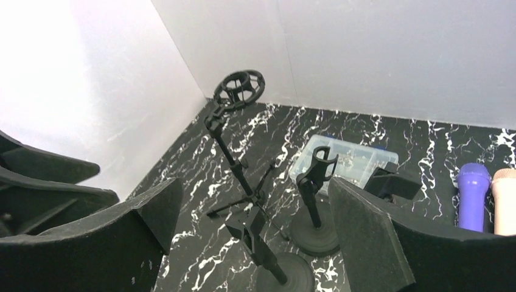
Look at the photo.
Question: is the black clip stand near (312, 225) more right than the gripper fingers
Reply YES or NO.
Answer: YES

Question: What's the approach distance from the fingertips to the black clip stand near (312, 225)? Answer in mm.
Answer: 140

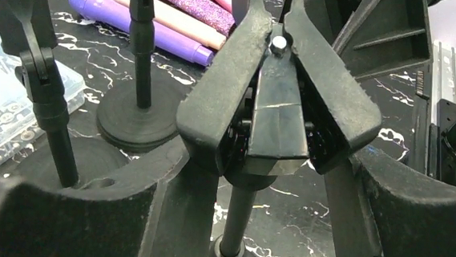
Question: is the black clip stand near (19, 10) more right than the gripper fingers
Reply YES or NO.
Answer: NO

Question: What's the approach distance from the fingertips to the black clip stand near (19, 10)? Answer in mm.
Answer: 98

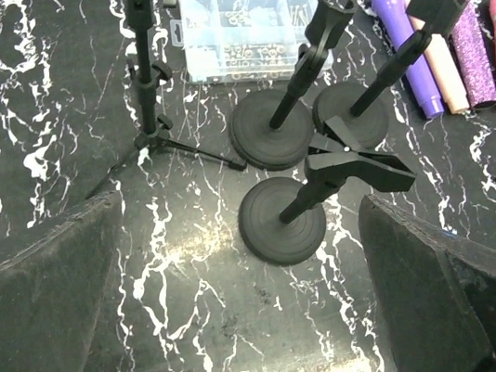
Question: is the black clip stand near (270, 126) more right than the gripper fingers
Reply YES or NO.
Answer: YES

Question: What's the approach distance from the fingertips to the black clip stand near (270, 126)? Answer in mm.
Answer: 281

